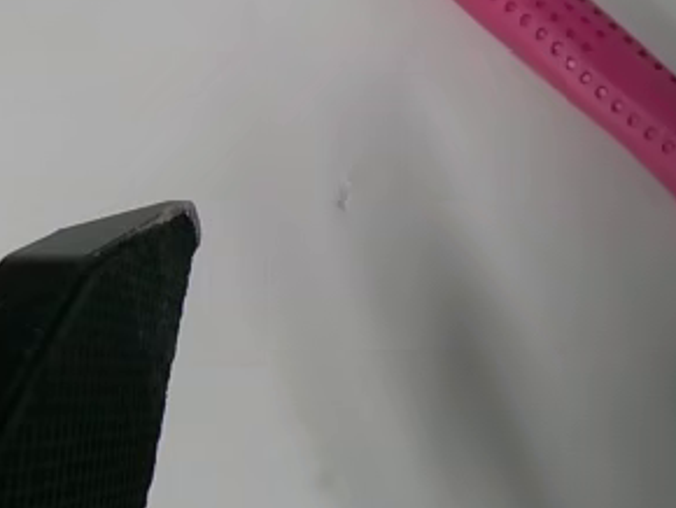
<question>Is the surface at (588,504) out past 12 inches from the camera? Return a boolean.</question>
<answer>false</answer>
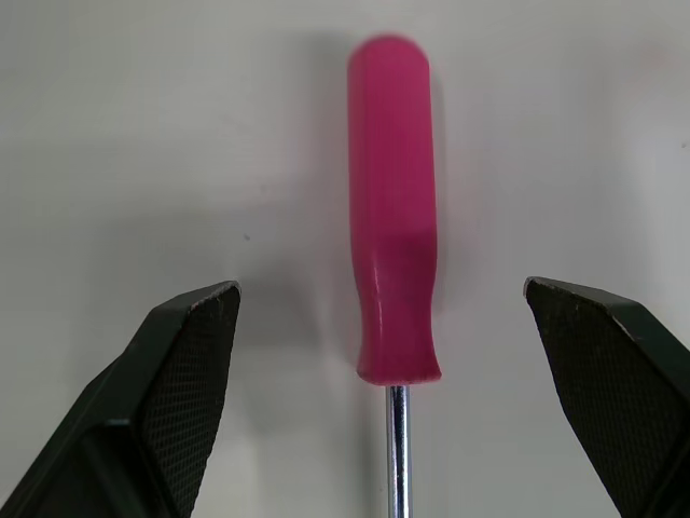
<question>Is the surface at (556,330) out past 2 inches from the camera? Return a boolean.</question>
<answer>true</answer>
